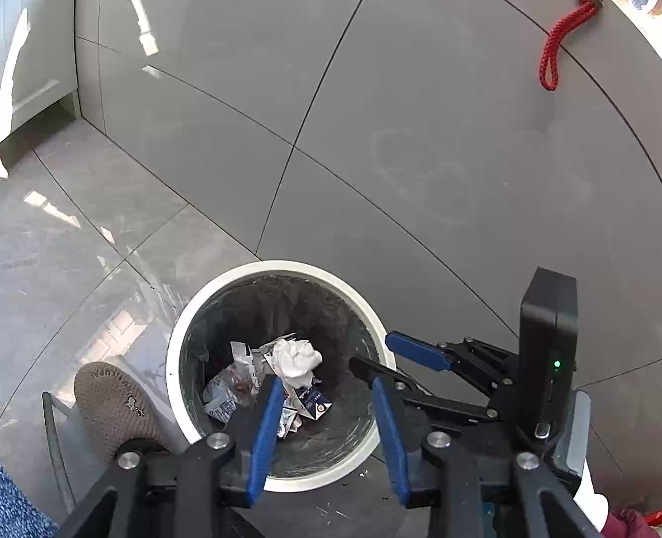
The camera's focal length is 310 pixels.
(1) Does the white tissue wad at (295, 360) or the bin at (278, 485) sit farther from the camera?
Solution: white tissue wad
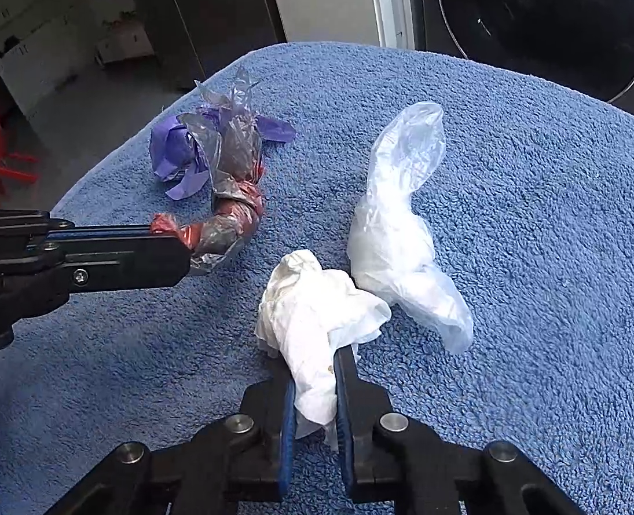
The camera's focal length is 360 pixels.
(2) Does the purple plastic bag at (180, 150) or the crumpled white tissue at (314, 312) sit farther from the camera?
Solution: purple plastic bag
